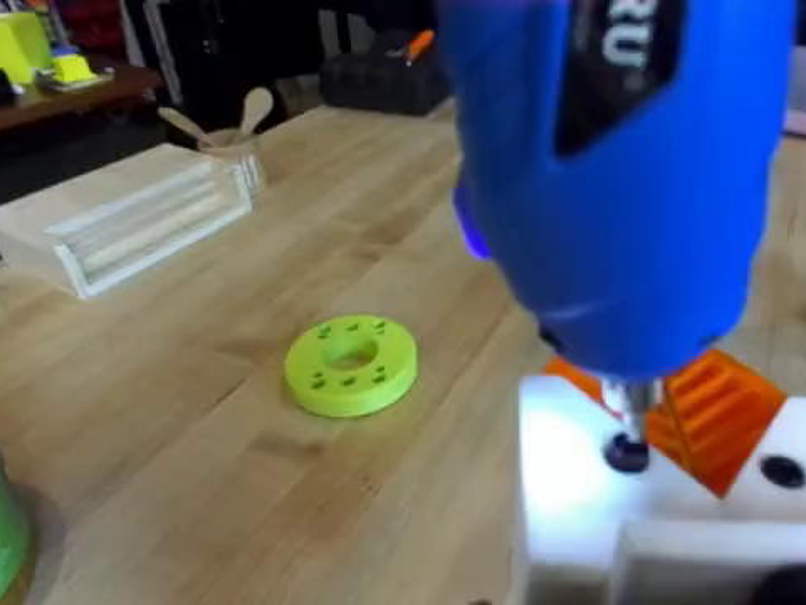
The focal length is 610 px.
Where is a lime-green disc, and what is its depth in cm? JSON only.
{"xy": [351, 358], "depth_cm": 43.2}
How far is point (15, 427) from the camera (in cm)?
38.9
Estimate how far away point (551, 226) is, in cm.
7.5
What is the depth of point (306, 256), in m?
0.555
